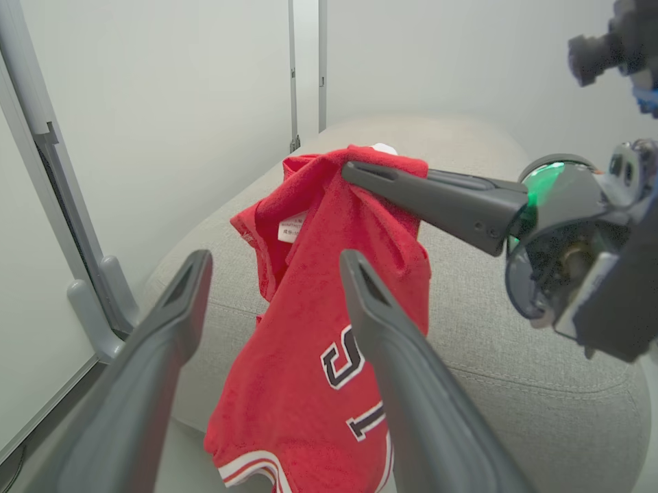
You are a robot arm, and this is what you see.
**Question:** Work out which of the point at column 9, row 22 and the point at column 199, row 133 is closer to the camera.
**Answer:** The point at column 9, row 22.

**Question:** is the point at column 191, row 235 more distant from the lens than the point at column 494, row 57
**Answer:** No.

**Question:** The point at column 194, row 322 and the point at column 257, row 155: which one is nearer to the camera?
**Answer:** The point at column 194, row 322.

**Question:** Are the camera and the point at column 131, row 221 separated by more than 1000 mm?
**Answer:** No.

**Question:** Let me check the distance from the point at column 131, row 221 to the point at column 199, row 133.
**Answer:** ~310 mm.

